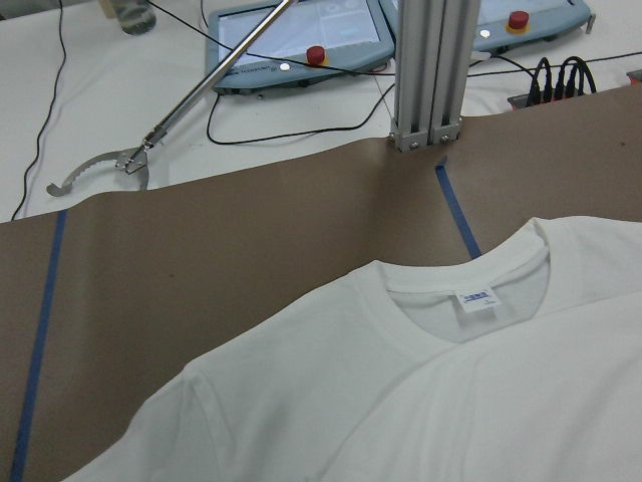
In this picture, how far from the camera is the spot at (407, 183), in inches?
18.4 inches.
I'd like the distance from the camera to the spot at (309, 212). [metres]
0.462 metres.
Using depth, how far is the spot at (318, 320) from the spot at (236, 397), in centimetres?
9.0 centimetres.
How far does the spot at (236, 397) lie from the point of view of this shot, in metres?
0.366 metres.
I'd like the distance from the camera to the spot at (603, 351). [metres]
0.353 metres.
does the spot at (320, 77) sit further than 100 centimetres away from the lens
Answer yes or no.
No.
